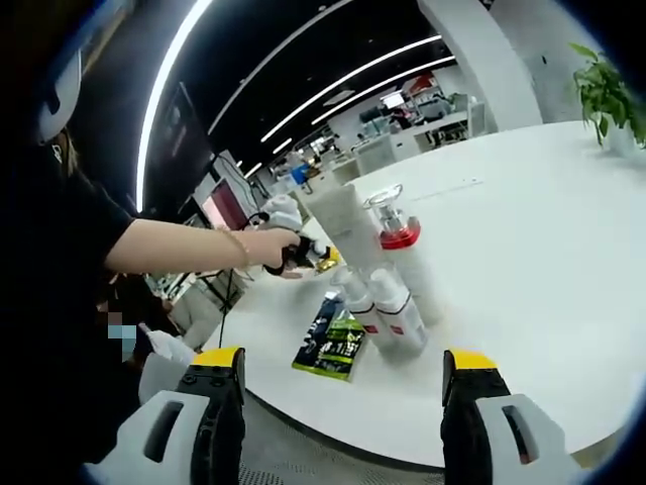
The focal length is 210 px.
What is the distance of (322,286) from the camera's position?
1.474 ft

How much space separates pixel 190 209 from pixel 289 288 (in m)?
4.730

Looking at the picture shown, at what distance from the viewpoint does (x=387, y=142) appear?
1819 millimetres

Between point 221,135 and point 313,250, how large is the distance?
477.7 cm

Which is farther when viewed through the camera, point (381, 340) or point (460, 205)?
point (460, 205)

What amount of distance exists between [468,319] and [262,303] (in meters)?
0.487

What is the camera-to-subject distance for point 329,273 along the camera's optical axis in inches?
18.88

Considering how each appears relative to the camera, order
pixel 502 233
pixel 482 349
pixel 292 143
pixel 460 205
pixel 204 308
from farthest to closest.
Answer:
pixel 292 143, pixel 204 308, pixel 460 205, pixel 502 233, pixel 482 349

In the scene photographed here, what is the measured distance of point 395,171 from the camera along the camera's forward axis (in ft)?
3.092

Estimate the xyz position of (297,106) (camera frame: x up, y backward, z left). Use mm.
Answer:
(3403, -4069, 900)

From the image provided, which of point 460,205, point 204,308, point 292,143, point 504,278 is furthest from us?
point 292,143

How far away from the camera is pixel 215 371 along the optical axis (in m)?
0.075

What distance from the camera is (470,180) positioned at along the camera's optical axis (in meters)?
0.473

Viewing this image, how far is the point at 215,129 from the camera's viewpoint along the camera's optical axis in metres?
3.323

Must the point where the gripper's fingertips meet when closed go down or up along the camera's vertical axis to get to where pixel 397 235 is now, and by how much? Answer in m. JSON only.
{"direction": "up", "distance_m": 0.071}

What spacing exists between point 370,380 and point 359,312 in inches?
3.63

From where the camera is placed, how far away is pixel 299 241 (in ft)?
1.300

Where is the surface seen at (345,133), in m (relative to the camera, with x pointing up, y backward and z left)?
(3.178, -5.083, -0.265)

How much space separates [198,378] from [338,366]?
0.719ft

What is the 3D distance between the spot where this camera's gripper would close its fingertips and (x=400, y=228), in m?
0.109

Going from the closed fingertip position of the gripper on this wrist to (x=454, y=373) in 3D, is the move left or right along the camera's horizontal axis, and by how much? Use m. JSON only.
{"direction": "right", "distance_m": 0.043}

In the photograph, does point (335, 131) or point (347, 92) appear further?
point (335, 131)

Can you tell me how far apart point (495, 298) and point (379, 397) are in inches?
7.07

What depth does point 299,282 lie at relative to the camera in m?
0.522

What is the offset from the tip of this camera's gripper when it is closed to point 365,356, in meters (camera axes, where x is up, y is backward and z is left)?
(-0.078, -0.121, -0.027)

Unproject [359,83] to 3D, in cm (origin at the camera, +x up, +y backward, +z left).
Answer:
(408.5, -393.2, -57.9)

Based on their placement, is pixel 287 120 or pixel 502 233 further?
pixel 287 120
